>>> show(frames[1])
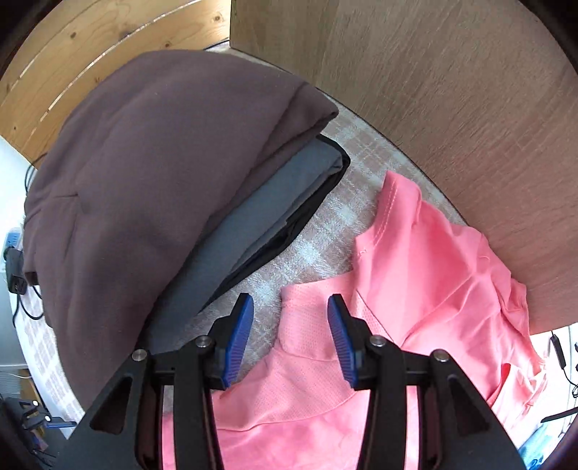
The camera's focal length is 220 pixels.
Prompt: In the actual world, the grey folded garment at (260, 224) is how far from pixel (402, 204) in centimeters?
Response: 10.7

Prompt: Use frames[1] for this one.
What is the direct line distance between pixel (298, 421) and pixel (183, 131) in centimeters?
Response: 19.1

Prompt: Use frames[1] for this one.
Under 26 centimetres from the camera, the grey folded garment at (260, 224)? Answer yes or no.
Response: yes

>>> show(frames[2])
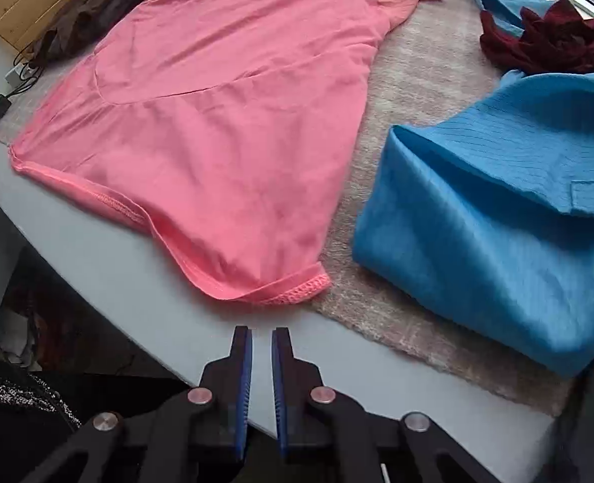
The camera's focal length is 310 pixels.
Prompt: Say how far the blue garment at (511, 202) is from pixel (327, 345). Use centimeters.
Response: 12.3

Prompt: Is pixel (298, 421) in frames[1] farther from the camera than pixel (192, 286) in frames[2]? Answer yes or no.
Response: no

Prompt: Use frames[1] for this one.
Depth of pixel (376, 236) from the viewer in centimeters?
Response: 15.4

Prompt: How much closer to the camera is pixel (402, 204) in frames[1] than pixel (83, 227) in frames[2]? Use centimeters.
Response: 6.2

